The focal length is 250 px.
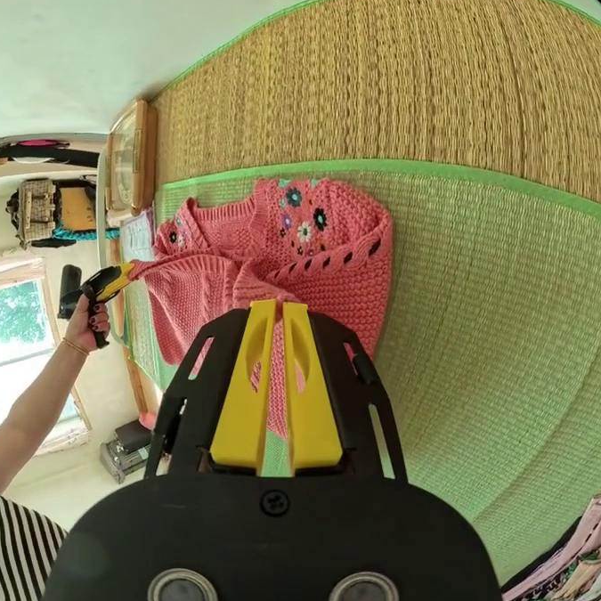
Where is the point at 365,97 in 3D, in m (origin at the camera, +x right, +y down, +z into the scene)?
(0.079, -0.230, 0.229)

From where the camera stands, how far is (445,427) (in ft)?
0.827

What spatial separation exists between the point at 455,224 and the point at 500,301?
0.281ft

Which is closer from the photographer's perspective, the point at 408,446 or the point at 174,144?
the point at 408,446

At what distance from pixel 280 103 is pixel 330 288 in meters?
0.271

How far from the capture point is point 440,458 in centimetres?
25.8

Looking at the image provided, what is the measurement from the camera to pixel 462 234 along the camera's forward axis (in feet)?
0.699

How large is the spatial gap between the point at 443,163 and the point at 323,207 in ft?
0.453

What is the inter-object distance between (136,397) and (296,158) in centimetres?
382.0

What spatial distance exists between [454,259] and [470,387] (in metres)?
0.138

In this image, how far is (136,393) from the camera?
2895 mm

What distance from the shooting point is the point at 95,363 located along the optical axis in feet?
8.044

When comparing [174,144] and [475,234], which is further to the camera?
[174,144]

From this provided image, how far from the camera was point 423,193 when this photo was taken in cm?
22.7

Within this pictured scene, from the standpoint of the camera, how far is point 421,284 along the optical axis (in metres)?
0.250

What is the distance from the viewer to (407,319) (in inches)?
10.53

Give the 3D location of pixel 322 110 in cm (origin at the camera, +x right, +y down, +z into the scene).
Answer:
(3.3, -23.6, 26.4)

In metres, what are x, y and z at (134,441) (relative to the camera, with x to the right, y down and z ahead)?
(-2.359, 2.018, 2.753)

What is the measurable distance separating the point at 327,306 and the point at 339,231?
8.6 cm

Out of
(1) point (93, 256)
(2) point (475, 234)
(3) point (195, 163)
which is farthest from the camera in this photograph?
(1) point (93, 256)

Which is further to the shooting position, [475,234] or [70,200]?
[70,200]

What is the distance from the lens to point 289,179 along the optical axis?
31.9 centimetres

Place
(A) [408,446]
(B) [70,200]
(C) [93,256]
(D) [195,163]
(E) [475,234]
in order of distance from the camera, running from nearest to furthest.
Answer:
(E) [475,234] → (A) [408,446] → (D) [195,163] → (B) [70,200] → (C) [93,256]
